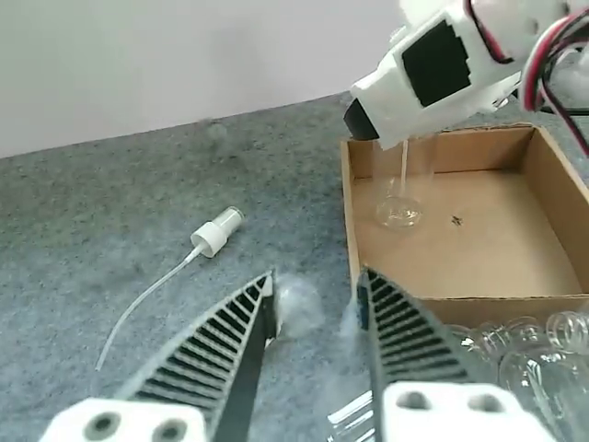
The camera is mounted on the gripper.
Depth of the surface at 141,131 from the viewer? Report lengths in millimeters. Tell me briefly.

The surface at 141,131 sits 454mm from the camera.

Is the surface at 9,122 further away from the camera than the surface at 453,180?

Yes.

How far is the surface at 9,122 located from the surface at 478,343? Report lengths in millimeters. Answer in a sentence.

Taking depth into account, the surface at 9,122 and the surface at 478,343 are 470mm apart.

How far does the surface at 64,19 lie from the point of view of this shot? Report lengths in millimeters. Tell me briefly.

The depth of the surface at 64,19 is 368mm.

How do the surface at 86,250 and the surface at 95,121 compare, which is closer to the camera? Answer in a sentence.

Of the two, the surface at 86,250 and the surface at 95,121, the one nearest the camera is the surface at 86,250.

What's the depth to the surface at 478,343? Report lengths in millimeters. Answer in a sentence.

From the look of it, the surface at 478,343 is 230mm from the camera.

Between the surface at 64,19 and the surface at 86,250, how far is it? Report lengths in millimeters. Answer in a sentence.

The estimated distance from the surface at 64,19 to the surface at 86,250 is 207mm.

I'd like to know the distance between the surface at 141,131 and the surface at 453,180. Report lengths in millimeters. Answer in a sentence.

The 3D distance between the surface at 141,131 and the surface at 453,180 comes to 324mm.

